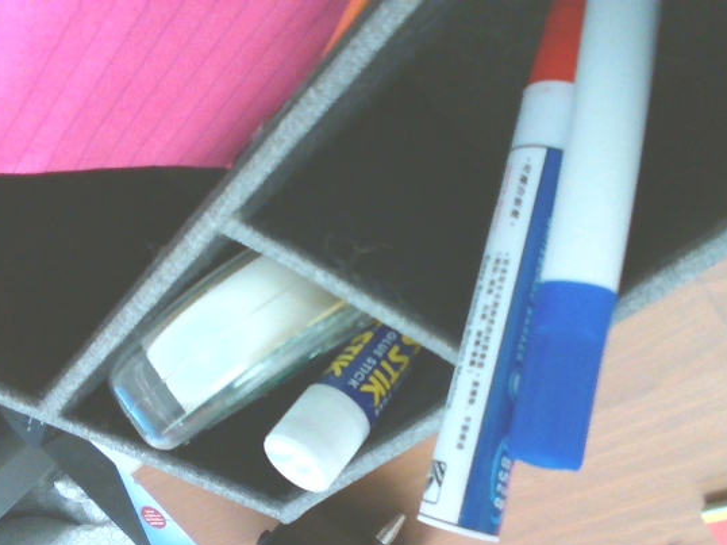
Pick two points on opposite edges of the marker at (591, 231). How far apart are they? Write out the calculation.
Real size: about 1.4 cm
Edge pixels: (550, 224), (627, 238)
Apparent size = sqrt((627 - 550)^2 + (238 - 224)^2) = 78 px
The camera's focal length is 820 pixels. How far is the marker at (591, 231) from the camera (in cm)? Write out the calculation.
Distance = focal length * real size / apparent size = 820 * 1.4 / 78 = 14.7 cm
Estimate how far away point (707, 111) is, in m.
0.19
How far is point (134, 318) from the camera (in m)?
0.18
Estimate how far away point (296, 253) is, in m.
0.16
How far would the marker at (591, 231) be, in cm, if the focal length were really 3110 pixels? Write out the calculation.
Distance = focal length * real size / apparent size = 3110 * 1.4 / 78 = 55.8 cm
